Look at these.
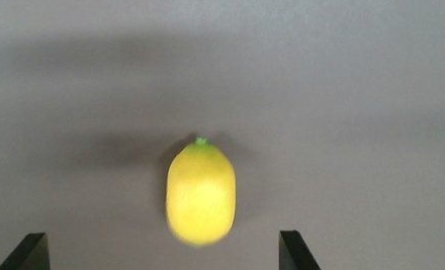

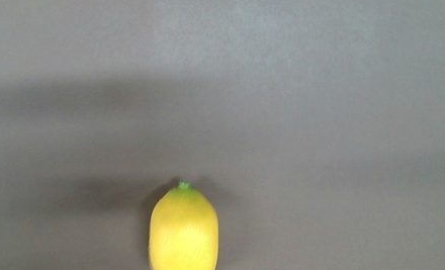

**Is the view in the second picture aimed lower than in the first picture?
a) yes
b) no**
b) no

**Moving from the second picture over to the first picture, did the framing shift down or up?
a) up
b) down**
b) down

